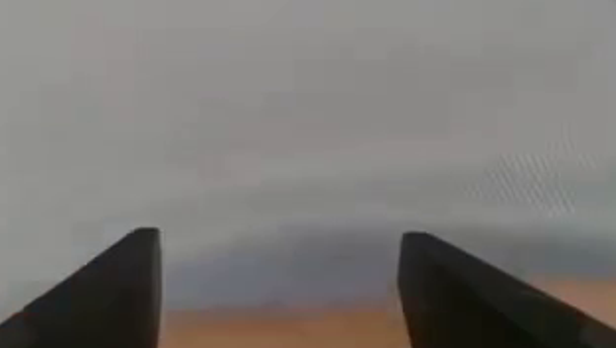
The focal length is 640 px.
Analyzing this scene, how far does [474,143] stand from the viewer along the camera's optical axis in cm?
14.1

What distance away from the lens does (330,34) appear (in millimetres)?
142

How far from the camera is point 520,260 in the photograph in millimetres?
140

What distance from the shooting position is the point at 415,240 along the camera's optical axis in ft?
0.362

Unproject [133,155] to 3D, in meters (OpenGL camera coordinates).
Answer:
(-0.039, 0.004, -0.140)

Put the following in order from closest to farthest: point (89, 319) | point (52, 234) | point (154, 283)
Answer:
1. point (89, 319)
2. point (154, 283)
3. point (52, 234)

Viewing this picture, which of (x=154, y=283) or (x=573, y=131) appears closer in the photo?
(x=154, y=283)

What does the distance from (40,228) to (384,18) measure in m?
0.090

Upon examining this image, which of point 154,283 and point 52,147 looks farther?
point 52,147

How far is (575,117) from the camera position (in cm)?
14.2

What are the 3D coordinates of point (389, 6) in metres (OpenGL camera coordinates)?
(0.018, 0.037, -0.143)

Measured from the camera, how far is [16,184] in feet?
0.454

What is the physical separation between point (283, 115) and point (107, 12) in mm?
47

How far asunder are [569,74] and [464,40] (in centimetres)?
2.3

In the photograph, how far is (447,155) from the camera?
0.463ft

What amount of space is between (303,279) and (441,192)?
35mm

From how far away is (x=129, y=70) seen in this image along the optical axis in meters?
0.141

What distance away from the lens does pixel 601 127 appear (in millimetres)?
142

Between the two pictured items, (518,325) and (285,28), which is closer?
(518,325)

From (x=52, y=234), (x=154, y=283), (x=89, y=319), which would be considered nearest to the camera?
(x=89, y=319)

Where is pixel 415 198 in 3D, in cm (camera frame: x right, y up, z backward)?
(2.2, -0.5, -14.0)

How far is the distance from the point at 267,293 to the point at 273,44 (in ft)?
0.180

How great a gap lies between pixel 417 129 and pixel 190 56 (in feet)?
0.172
